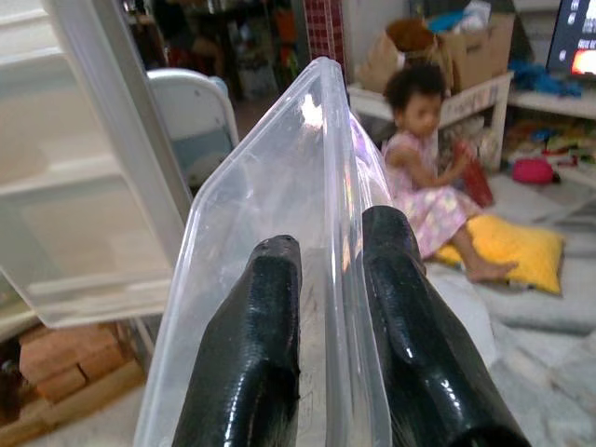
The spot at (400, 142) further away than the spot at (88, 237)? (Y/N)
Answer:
Y
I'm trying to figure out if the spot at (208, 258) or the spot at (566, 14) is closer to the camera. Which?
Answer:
spot at (208, 258)
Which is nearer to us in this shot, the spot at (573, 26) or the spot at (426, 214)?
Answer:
spot at (426, 214)
